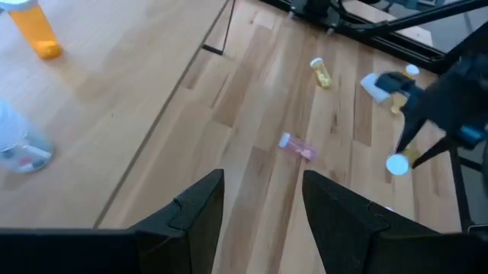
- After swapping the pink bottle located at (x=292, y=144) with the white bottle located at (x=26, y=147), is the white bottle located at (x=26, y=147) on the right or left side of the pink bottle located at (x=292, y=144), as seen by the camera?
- Right.
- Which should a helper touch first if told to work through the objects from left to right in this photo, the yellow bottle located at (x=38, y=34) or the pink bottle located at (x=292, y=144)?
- The yellow bottle.
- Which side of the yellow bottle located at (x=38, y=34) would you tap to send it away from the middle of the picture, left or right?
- Right.
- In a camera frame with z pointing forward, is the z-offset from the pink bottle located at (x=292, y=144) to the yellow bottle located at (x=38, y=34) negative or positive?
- Negative.
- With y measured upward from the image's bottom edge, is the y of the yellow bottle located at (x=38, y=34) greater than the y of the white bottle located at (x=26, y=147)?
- Yes.
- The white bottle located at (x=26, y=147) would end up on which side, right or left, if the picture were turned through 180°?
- Right.
